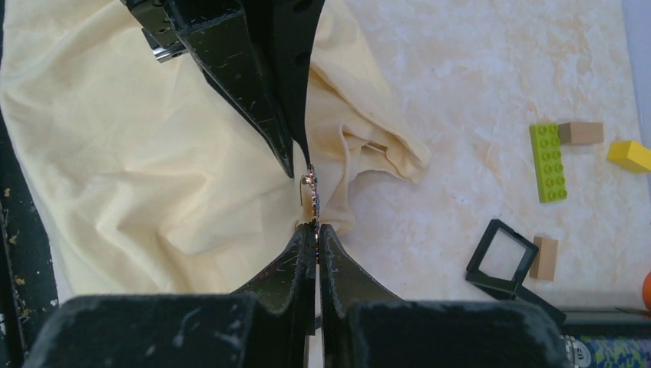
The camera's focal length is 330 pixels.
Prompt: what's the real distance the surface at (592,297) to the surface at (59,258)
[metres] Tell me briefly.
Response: Between the surface at (592,297) and the surface at (59,258), the distance is 0.588 metres.

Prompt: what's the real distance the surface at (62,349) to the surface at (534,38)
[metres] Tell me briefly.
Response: Between the surface at (62,349) and the surface at (534,38), the distance is 0.517 metres.

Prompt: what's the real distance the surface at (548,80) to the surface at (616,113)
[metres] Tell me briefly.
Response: Between the surface at (548,80) and the surface at (616,113), the distance is 0.116 metres.

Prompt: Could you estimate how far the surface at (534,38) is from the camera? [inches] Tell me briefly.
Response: The surface at (534,38) lies at roughly 16.2 inches from the camera.

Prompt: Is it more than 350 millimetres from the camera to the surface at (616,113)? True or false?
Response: true

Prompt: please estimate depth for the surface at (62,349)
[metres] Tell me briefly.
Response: The surface at (62,349) appears at a camera distance of 0.030 metres.

